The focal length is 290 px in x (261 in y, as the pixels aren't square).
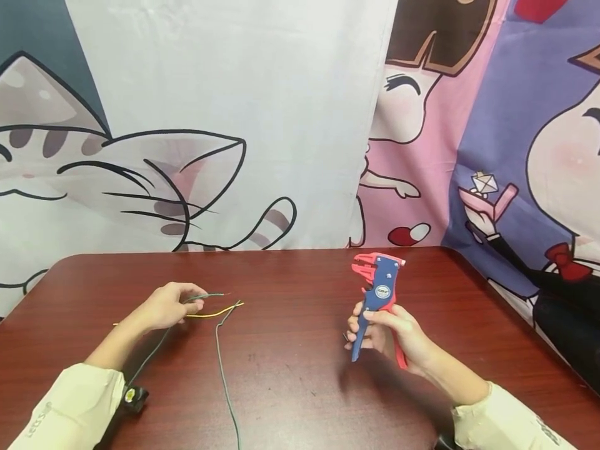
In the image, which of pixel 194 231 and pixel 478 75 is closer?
pixel 478 75

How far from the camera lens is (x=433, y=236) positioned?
2.633ft

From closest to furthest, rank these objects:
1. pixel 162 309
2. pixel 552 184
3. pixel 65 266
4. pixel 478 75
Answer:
pixel 162 309, pixel 552 184, pixel 478 75, pixel 65 266

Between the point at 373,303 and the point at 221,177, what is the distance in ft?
1.340

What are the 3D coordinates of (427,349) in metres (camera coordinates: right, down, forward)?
(0.162, 0.175, 0.374)

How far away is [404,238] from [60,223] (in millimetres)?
810

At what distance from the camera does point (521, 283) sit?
594mm

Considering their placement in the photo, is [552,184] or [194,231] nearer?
[552,184]

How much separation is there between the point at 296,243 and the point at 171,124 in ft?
1.343

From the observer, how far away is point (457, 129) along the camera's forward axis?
611 mm

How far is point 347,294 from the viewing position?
0.618m

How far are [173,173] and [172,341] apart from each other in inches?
14.09

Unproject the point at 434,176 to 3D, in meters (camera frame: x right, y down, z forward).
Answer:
(0.306, -0.123, 0.670)

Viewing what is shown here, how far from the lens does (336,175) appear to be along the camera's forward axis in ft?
2.116

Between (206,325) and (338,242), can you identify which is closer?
(206,325)

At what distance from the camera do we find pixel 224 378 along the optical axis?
45.9cm

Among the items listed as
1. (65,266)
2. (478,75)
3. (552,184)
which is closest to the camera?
(552,184)

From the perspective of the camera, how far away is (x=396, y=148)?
62.9cm

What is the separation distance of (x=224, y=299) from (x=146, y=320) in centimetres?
19.9

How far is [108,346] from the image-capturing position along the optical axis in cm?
36.7

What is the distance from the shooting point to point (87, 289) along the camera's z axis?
2.020 feet

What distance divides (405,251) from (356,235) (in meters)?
0.156

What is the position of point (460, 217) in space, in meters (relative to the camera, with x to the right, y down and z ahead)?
(0.394, -0.020, 0.724)
